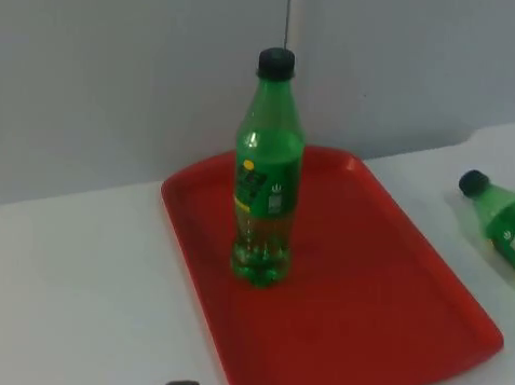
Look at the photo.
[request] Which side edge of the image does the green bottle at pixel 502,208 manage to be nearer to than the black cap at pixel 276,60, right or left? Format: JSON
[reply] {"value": "right"}
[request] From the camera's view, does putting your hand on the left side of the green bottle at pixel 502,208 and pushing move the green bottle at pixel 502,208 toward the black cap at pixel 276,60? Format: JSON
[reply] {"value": "no"}
